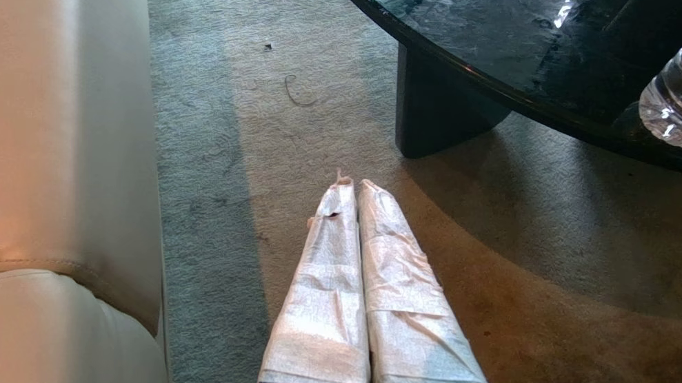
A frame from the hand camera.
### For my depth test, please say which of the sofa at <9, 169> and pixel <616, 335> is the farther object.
Pixel <616, 335>.

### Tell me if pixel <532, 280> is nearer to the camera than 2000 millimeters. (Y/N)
Y.

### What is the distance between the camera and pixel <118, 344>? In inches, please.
~14.1 inches.

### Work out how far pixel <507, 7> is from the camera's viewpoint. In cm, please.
~43.4 centimeters.

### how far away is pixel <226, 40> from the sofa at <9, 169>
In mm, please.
~792 millimeters.

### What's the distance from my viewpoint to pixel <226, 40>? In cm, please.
~105.4 centimeters.

